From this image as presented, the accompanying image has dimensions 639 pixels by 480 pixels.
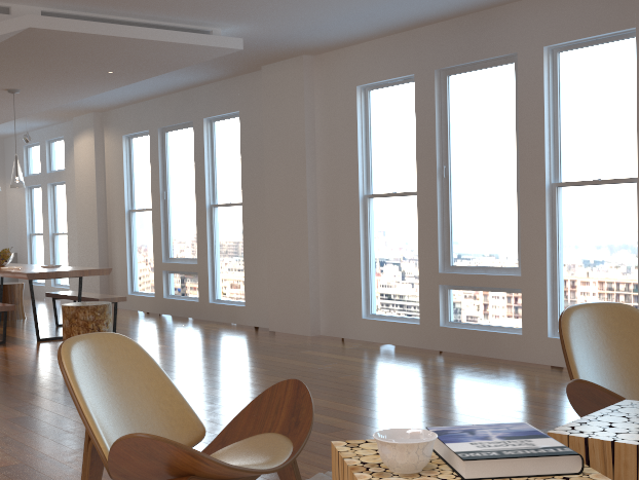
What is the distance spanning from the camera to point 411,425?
492 cm

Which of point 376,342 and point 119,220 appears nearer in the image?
point 376,342

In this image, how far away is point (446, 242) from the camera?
7658 millimetres

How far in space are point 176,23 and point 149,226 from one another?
492 centimetres

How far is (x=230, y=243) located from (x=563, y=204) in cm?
446

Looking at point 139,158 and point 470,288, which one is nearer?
point 470,288

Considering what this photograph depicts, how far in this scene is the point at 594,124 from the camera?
6.60 meters

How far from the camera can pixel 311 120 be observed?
8839mm

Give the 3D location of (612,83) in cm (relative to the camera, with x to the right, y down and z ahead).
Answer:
(203, -108, 648)

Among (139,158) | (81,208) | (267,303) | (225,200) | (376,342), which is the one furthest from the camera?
(81,208)

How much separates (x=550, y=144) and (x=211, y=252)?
4807 millimetres

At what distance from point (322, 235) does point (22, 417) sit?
4.13 m

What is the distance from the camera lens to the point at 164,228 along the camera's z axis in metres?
11.4

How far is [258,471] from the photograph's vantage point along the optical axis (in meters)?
2.70

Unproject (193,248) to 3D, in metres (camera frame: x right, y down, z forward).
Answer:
(-1.51, 0.10, 10.88)

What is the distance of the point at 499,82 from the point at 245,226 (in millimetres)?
3629

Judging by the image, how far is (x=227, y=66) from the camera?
9.23 meters

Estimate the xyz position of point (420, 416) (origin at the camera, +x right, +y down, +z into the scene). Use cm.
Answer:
(57, 99, 512)

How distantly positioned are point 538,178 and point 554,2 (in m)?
1.26

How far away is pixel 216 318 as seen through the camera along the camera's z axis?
34.1ft

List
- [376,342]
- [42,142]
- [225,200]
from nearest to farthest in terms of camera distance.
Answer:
[376,342], [225,200], [42,142]

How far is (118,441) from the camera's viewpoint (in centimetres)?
252
